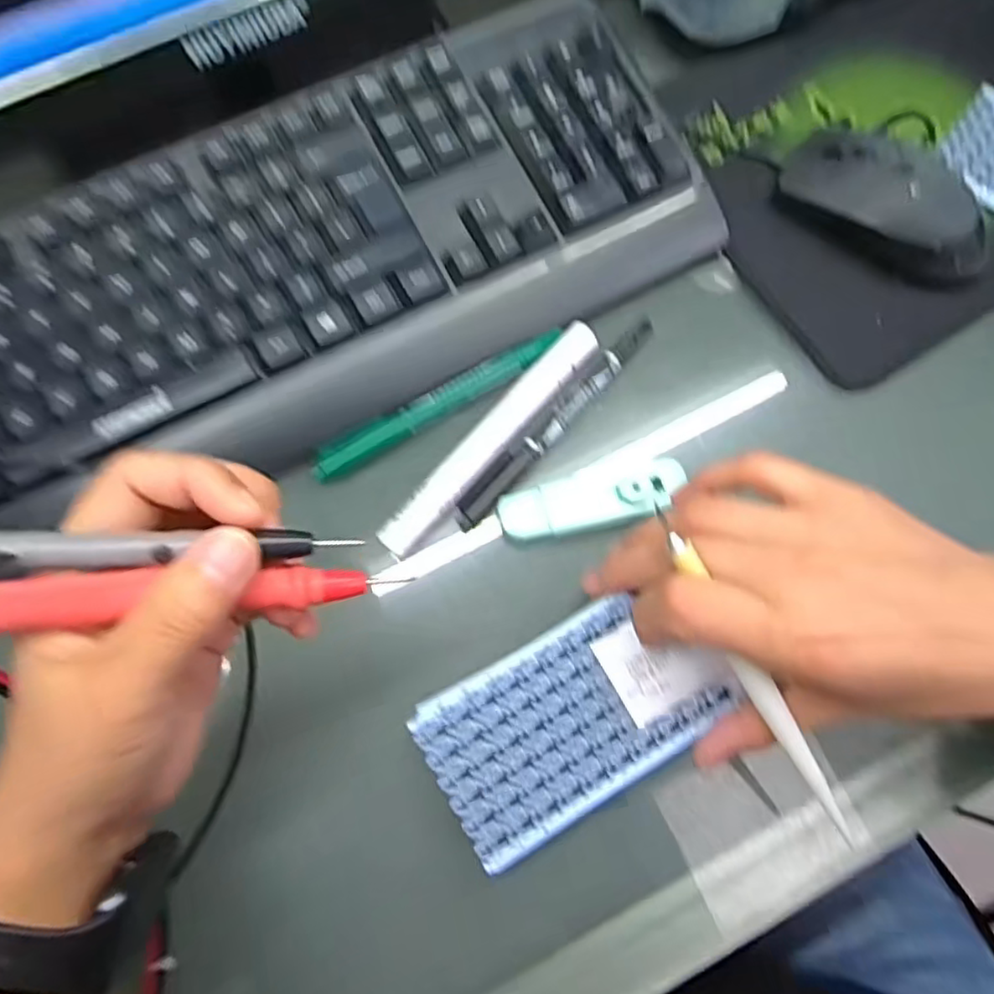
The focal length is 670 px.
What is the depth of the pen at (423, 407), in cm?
32.3
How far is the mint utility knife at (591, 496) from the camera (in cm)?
30.6
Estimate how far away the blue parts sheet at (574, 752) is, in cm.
27.1
